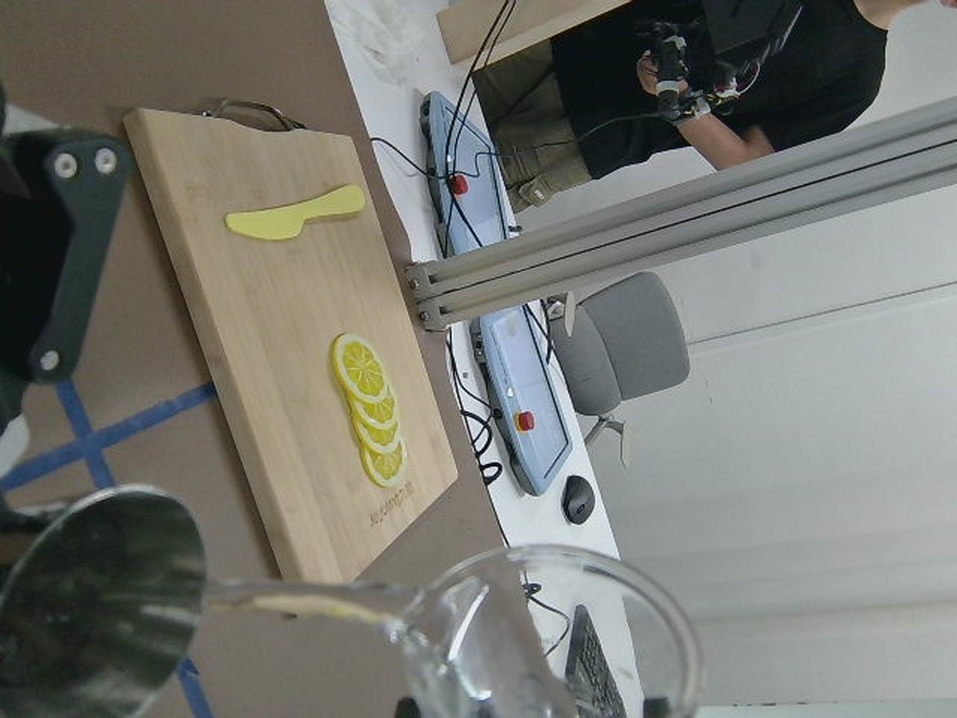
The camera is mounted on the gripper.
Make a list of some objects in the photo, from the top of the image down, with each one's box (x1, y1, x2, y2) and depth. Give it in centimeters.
- wooden cutting board: [124, 109, 456, 582]; 46.1 cm
- yellow knife: [226, 184, 366, 241]; 48.8 cm
- gray office chair: [547, 272, 689, 467]; 221.3 cm
- lemon slice: [332, 334, 389, 404]; 53.1 cm
- lemon slice: [348, 392, 398, 431]; 53.9 cm
- lemon slice: [353, 416, 402, 455]; 53.6 cm
- lemon slice: [362, 441, 407, 488]; 54.2 cm
- black computer mouse: [562, 474, 595, 524]; 124.7 cm

